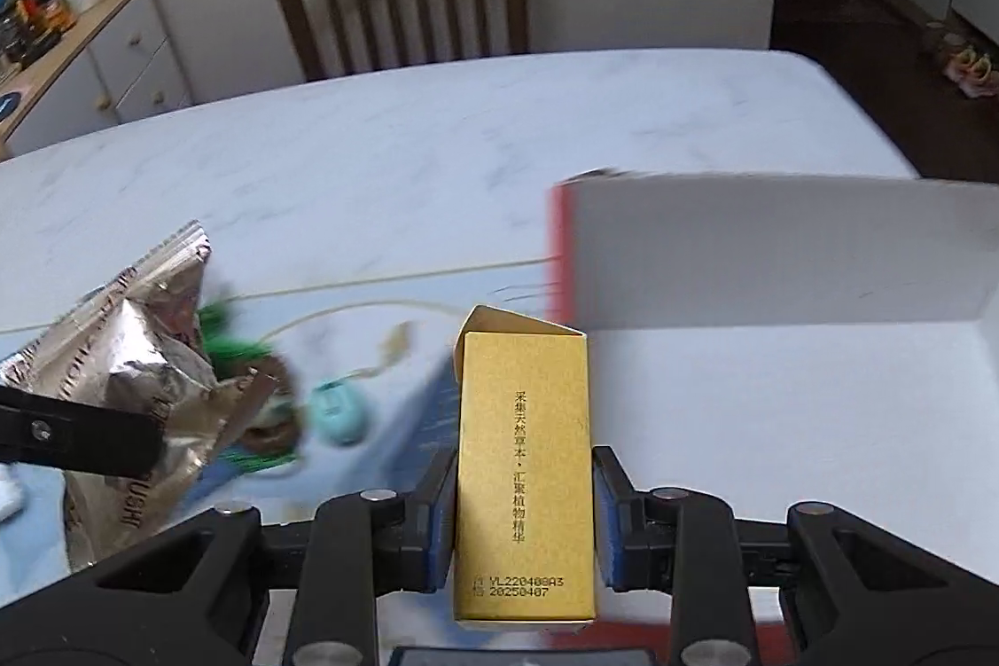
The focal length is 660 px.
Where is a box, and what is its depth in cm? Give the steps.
Position in the image: (526, 467)
Opposite edges: (458, 466), (590, 466)
Size in pixels = 590 - 458 = 132 px
True size ~ 2.5 cm
Distance = focal length * true size / size in pixels = 660 * 2.5 / 132 = 12.5 cm
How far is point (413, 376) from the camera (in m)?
0.362
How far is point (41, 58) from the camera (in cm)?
78.2
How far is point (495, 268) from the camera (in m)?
0.412
